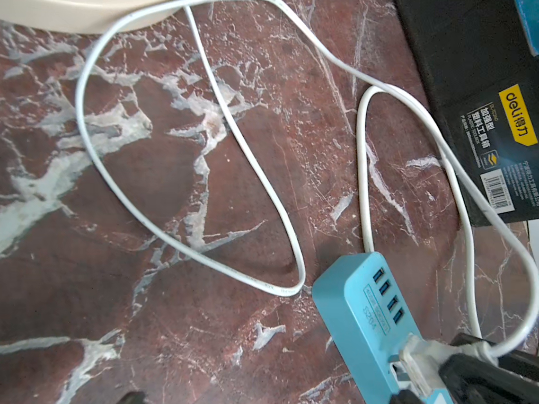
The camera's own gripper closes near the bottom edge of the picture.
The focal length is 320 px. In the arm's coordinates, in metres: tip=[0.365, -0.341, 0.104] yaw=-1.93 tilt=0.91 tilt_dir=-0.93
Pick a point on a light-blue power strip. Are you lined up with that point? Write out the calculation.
Light-blue power strip: pixel (358, 298)
Going straight down, the gripper lands at: (172, 366)
Offset right in the picture: about 0.106 m
Offset up in the picture: about 0.033 m
Picture right, in the arm's axes = (cos(yaw), sin(yaw)) = (cos(-1.93), sin(-1.93)) = (-0.352, -0.936)
Picture up, in the arm's axes = (-sin(yaw), cos(yaw)) = (0.936, -0.352)
Move = offset right * picture right + offset up * picture up = 0.106 * (-0.352, -0.936) + 0.033 * (0.936, -0.352) = (-0.006, -0.111) m
Target = tip + move = (0.365, -0.341) + (-0.006, -0.111) = (0.359, -0.452) m
Distance to move = sqrt((-0.006)^2 + (-0.111)^2) = 0.111 m
Lined up (within 0.02 m)? 0.111 >= 0.02, so no
